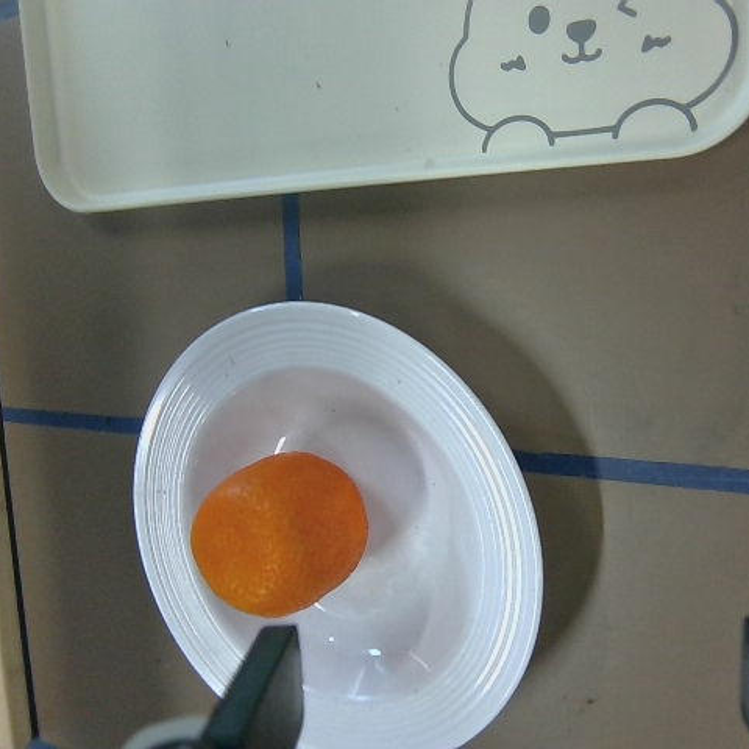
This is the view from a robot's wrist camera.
What is the up/down distance the TCP must travel in the tool frame to align with the plate located at (417, 648) (cm)? Reply in plain English.
In the tool frame, the up-or-down offset from the tool line to the plate located at (417, 648) is 9.0cm down.
If you want to line up with the plate located at (417, 648), is it a left or a right move? Reply in plain English.
From the hand's current position, the plate located at (417, 648) is to the left.
Is the orange located at (278, 534) within a radius of 30cm around the gripper fingertips? Yes or no?
yes
How far in the gripper's pointing direction does the plate located at (417, 648) lie beyond the fingertips (cm)? Reply in plain English.
For the fingertips to be even with the plate located at (417, 648), the arm must advance 18.0cm.
How far is the tray located at (167, 100) displaced vertically from the end effector's aim, in the end effector frame (cm)? Reply in plain English.
Aligning the fingers with the tray located at (167, 100), as seen in the wrist camera, takes a vertical move of 17.9cm up.
